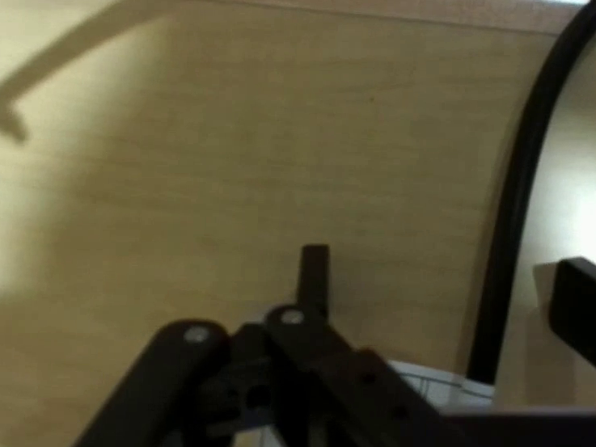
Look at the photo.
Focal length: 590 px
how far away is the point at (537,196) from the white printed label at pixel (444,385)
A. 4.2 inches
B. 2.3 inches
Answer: B. 2.3 inches
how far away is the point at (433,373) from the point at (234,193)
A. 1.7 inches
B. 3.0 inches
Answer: B. 3.0 inches
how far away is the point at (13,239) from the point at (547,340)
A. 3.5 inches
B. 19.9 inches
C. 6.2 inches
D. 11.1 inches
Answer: C. 6.2 inches
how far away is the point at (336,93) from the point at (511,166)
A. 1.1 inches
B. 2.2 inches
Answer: B. 2.2 inches
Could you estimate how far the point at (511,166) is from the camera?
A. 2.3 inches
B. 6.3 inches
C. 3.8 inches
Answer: B. 6.3 inches
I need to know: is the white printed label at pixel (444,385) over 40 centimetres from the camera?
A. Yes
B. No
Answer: B. No
